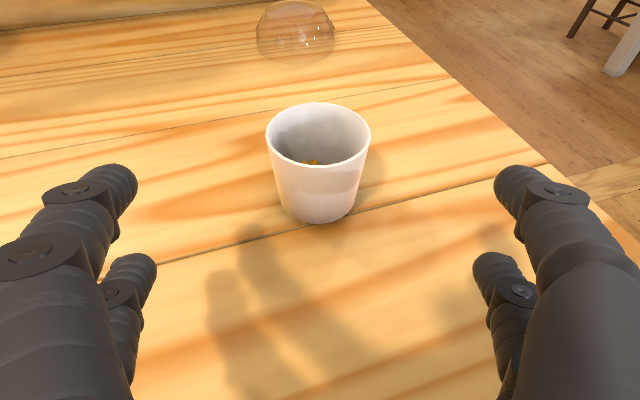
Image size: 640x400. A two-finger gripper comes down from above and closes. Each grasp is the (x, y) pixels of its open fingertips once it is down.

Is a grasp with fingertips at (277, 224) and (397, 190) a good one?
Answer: No

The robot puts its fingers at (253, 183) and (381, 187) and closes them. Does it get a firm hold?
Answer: Yes

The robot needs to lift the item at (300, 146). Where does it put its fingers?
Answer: [[253, 169], [381, 171]]

